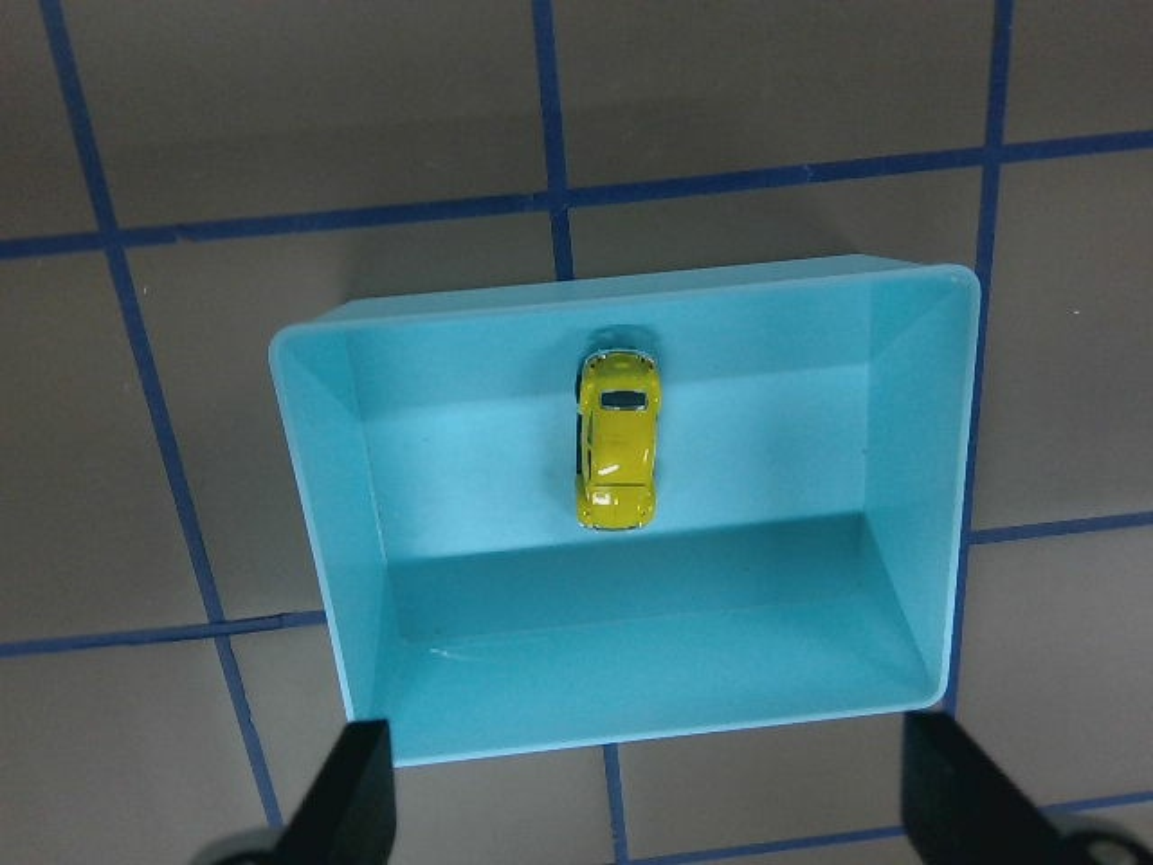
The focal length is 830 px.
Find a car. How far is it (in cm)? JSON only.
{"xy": [618, 382], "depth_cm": 45.9}
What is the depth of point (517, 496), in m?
0.507
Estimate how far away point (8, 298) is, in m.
0.453
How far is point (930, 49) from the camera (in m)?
0.438
